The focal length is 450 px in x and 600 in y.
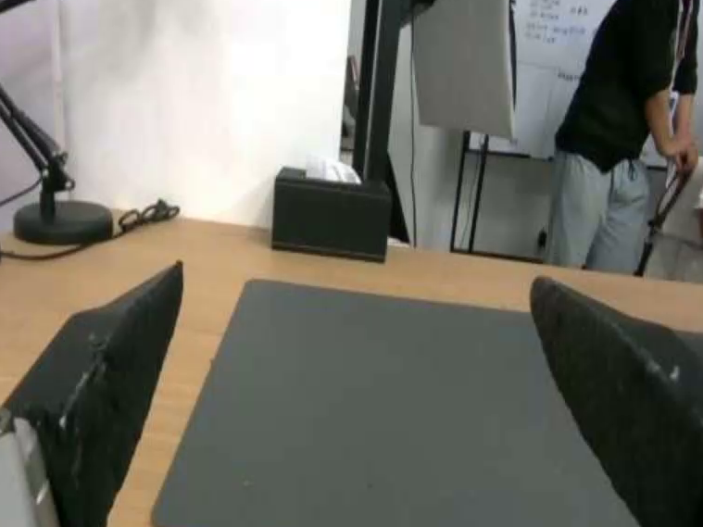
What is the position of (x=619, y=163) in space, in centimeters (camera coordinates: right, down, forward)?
(122.2, -34.2, 215.6)

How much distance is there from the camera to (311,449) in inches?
13.90

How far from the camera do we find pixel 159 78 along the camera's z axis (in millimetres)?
820

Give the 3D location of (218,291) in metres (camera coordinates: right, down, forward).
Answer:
(-0.179, 0.028, 0.592)

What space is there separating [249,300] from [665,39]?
2.131 metres

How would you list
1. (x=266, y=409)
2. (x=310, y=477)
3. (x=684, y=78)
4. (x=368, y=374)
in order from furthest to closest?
(x=684, y=78) > (x=368, y=374) > (x=266, y=409) > (x=310, y=477)

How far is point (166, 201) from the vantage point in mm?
863

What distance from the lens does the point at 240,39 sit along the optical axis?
81.6 centimetres

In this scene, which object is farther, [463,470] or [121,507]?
[463,470]

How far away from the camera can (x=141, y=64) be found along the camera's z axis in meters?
0.814

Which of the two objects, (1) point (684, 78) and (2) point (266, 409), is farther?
(1) point (684, 78)

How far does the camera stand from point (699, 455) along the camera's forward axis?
0.074 metres

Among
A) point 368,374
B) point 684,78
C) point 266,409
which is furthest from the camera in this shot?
point 684,78

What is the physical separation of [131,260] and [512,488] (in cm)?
55.4

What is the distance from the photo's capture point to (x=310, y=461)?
34.1 cm

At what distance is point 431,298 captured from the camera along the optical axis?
0.673 metres

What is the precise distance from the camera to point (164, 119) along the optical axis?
0.834 m

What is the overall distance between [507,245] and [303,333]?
2844 mm

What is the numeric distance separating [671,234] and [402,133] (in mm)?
1505

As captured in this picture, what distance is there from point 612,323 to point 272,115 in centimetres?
80.6

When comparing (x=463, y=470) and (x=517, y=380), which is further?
(x=517, y=380)

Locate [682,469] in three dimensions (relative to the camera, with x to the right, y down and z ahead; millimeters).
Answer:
(56, 26, 78)

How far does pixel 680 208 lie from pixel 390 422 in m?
2.253
